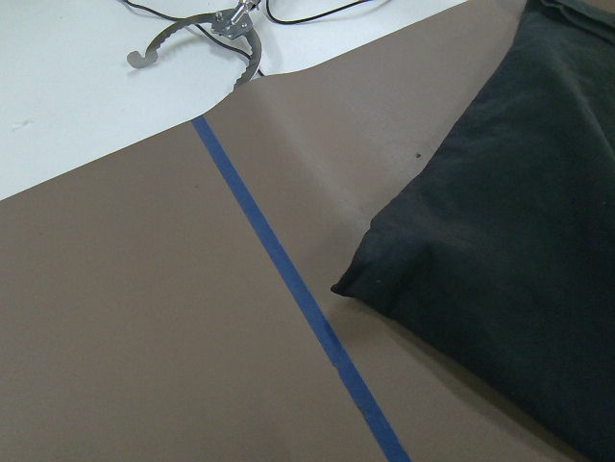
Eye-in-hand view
The camera is separated from point (x=279, y=224) by 292 mm.
The range from the camera to point (x=29, y=58) is 540 mm.
Point (x=299, y=144) sits 323 mm from the camera.
Relative to the camera, point (x=464, y=229) sits at a depth of 269 mm.
Point (x=442, y=166) sits 288 mm from the camera.
